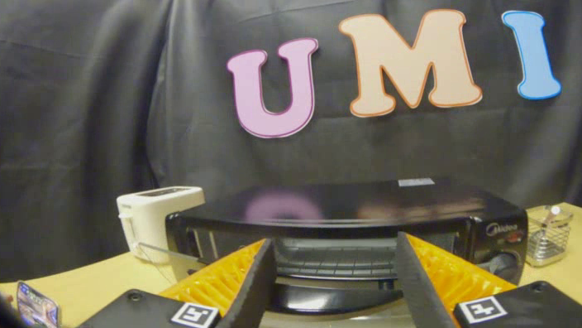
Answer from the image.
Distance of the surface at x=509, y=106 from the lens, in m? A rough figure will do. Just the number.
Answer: 0.51
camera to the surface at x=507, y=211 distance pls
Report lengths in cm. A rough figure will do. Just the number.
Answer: 15
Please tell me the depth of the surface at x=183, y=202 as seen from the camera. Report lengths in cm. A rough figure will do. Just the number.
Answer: 57
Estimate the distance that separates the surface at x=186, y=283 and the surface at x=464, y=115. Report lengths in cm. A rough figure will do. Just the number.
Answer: 68
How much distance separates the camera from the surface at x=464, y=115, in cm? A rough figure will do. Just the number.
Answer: 56
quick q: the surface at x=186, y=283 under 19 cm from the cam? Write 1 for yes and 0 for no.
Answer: 1
